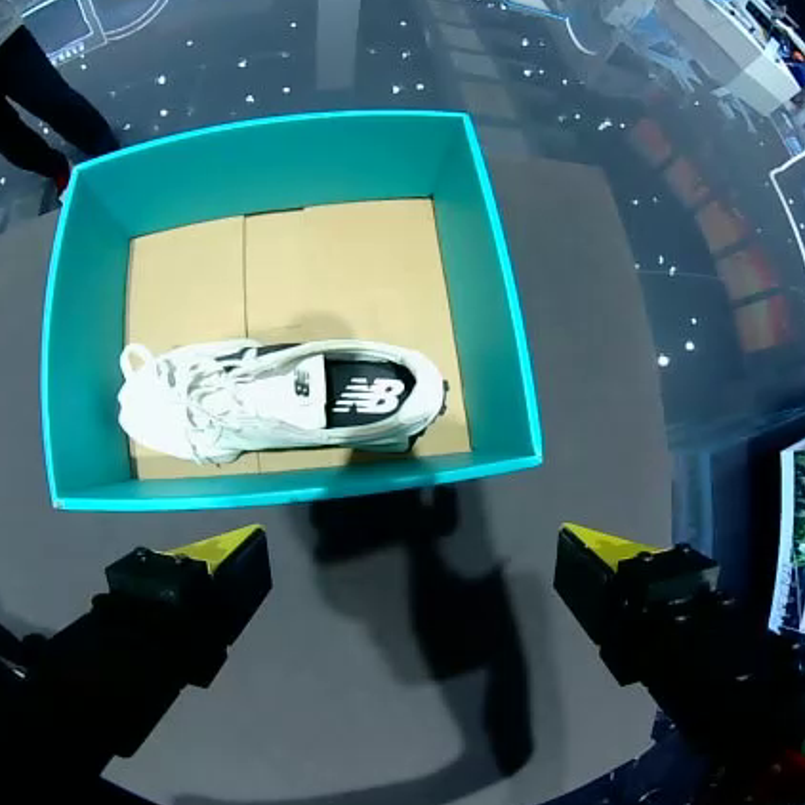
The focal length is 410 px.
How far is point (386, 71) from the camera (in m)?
0.463
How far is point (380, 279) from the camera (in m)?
0.407
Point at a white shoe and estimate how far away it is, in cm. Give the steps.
Location: (283, 395)
Endpoints: (284, 344), (284, 451)
Size in the image = 451 - 344 = 107 px
Physical size ≈ 7.9 cm
Distance = focal length * physical size / size in the image = 410 * 7.9 / 107 = 30.3 cm
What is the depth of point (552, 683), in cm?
38.4
